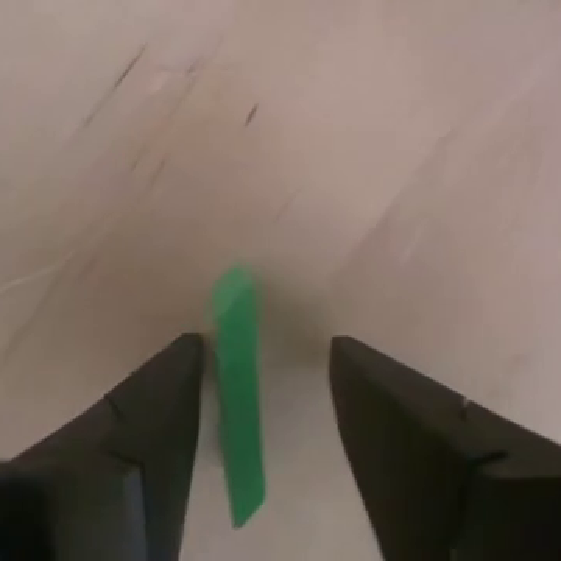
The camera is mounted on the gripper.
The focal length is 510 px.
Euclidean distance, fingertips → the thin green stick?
0.8 cm
